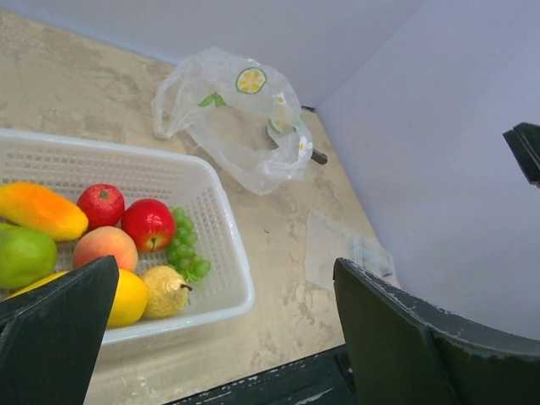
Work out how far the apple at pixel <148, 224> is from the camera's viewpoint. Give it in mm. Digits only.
497
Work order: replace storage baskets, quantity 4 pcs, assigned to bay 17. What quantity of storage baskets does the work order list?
4 pcs
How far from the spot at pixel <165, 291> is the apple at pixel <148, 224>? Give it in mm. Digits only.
102
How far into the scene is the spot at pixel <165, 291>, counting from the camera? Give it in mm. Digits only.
452
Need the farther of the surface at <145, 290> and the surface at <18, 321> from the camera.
surface at <145, 290>
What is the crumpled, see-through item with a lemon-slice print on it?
A plastic bag
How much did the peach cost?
Can't tell from the photo
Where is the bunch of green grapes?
In the white basket
